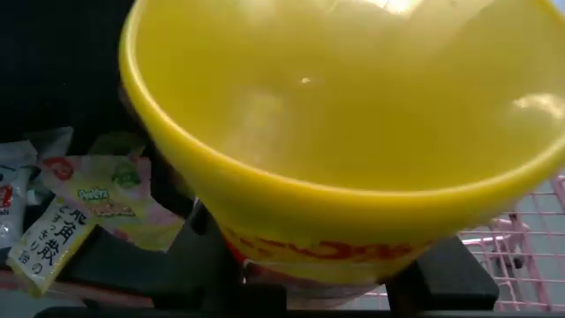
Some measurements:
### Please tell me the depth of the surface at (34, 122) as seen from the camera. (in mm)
Depth: 660 mm.

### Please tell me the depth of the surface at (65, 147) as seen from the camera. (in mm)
Depth: 630 mm.

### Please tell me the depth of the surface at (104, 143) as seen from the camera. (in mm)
Depth: 605 mm.

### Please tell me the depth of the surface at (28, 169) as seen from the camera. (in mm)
Depth: 574 mm.

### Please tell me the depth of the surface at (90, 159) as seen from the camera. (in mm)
Depth: 358 mm.

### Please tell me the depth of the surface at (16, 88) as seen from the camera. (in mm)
Depth: 572 mm.

